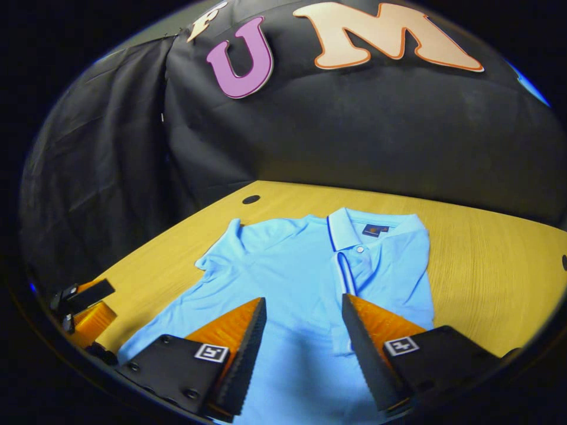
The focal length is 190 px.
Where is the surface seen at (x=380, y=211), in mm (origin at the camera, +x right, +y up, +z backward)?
(197, 4, -351)

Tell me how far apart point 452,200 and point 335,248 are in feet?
0.980

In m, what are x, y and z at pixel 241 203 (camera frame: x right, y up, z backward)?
(-0.123, 0.028, -0.541)

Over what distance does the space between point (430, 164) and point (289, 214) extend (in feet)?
1.098

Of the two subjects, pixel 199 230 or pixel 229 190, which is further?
pixel 229 190

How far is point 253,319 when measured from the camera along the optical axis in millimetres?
108

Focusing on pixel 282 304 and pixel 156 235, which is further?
pixel 156 235

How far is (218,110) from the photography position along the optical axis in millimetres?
516

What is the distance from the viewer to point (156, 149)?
67.4 cm

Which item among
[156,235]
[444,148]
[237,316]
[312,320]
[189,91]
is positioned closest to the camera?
[237,316]

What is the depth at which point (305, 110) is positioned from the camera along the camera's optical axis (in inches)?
14.84

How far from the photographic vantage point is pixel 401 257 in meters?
0.214

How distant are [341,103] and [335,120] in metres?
0.048

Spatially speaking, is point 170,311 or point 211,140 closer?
point 170,311

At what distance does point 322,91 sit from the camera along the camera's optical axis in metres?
0.323

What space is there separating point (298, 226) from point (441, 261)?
10.52 inches

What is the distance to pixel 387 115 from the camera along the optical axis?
0.281m

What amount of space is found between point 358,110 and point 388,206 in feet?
0.787

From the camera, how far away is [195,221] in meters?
0.517

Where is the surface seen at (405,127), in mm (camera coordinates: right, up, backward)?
(227, 190, -272)

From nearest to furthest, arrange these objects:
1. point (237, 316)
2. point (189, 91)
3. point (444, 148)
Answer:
point (237, 316) → point (444, 148) → point (189, 91)

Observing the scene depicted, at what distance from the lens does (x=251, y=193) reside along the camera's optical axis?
0.591 metres

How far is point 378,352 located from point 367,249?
209 millimetres
